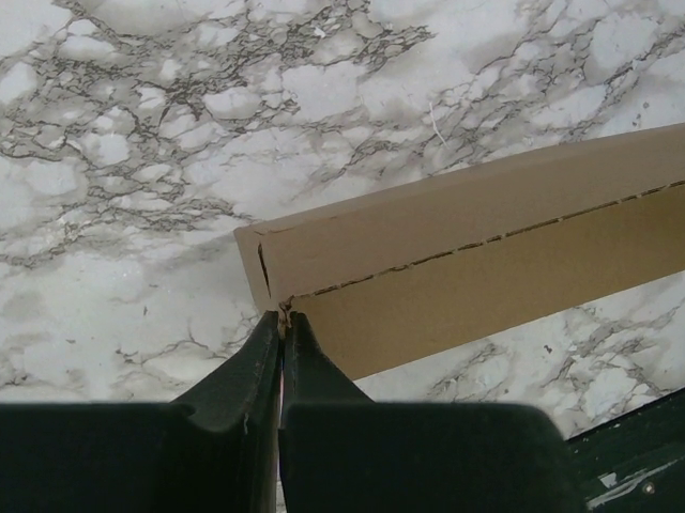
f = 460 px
**Distance of the surface at (45,160) from the lens? (Unit: cm) Return JSON.**
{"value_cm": 30.1}

**Depth reading at the surface at (50,87)? (Unit: cm) Return JSON.**
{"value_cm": 29.7}

**Which one is closer up, the surface at (625,302) or the surface at (187,151)? Return JSON.**
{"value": "surface at (187,151)"}

**The surface at (105,215) further away than the surface at (567,353)? Return JSON.**
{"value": false}

**The surface at (564,130) — depth? (Unit: cm) Return JSON.**
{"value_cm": 40.7}

